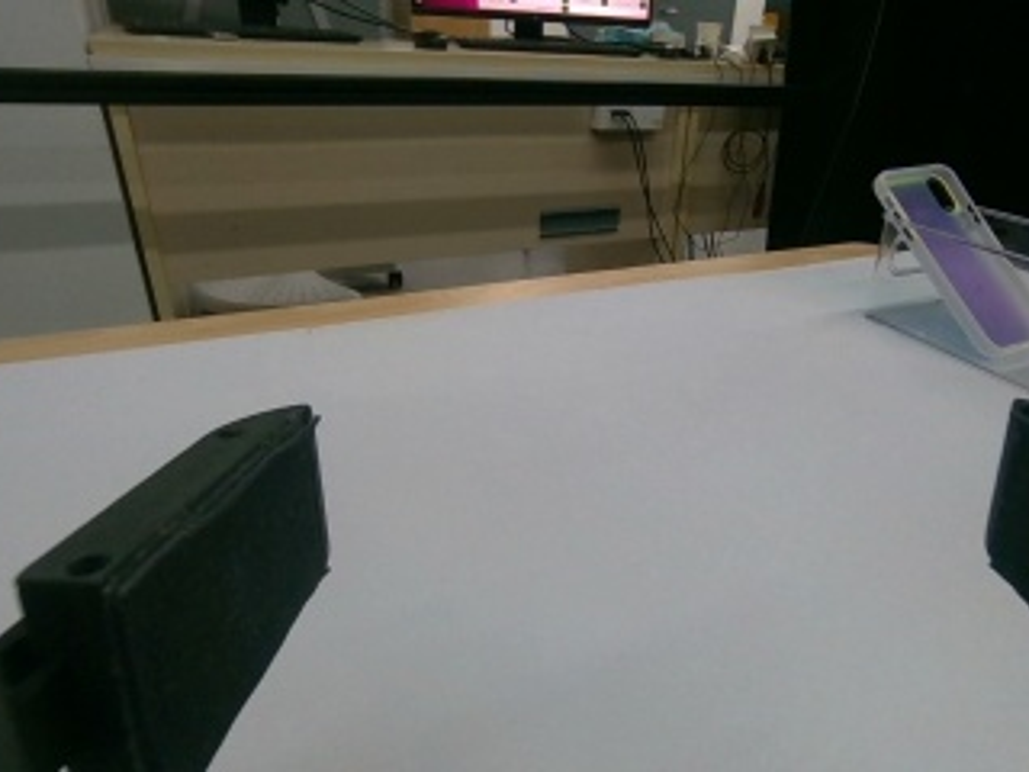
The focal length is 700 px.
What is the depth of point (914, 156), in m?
1.212
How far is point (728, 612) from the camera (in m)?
0.236
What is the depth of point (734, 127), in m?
1.698
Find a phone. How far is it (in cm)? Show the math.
Location: (934, 217)
Endpoints: (904, 169), (1020, 351)
Span in pixels = sqrt((1020 - 904)^2 + (351 - 169)^2) = 216 px
Actual span ≈ 14.9 cm
Depth = focal length * actual span / span in pixels = 700 * 14.9 / 216 = 48.3 cm
